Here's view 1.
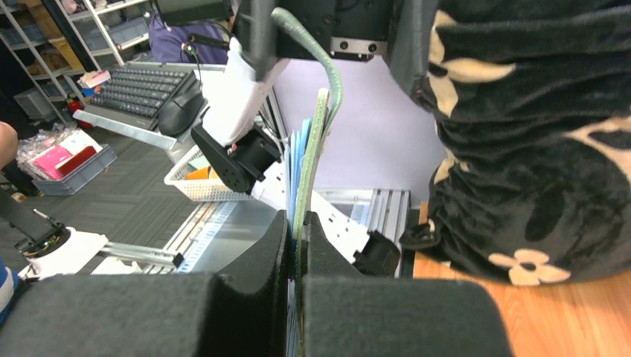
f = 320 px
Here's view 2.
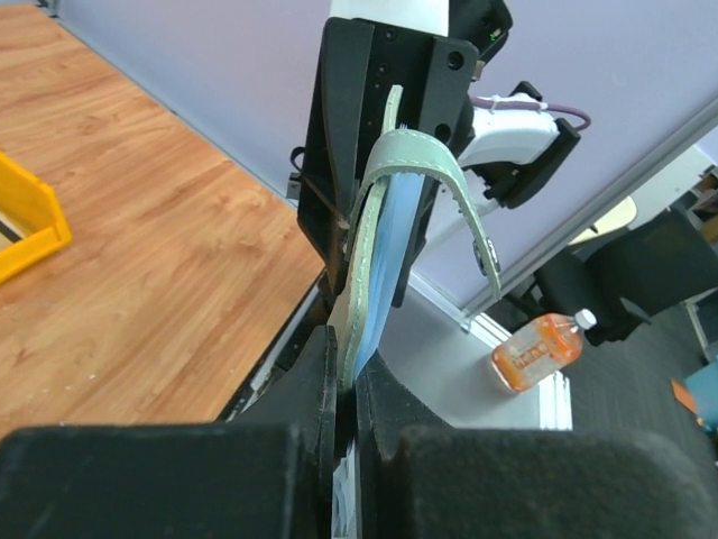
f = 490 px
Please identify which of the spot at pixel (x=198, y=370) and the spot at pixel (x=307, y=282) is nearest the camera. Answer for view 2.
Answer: the spot at pixel (x=198, y=370)
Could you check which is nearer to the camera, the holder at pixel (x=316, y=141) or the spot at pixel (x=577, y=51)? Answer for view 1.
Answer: the holder at pixel (x=316, y=141)
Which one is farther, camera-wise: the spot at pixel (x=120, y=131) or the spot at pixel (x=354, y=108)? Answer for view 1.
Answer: the spot at pixel (x=354, y=108)
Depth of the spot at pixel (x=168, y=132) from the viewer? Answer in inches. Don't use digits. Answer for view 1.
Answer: twenty-one inches
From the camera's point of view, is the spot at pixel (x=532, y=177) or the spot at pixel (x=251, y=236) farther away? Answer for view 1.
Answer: the spot at pixel (x=251, y=236)
